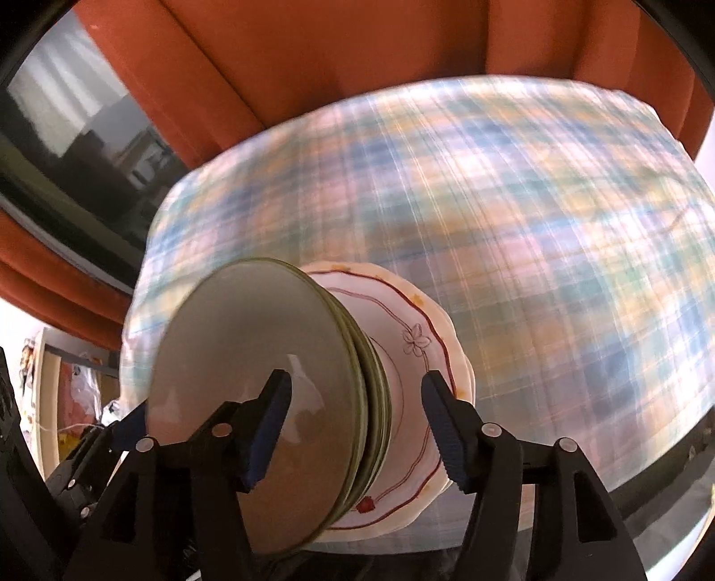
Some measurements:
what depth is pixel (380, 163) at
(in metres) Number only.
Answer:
0.299
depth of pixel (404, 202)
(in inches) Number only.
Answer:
10.5
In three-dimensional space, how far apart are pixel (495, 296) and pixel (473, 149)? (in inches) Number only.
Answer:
7.8
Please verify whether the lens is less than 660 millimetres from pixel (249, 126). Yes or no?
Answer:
Yes.
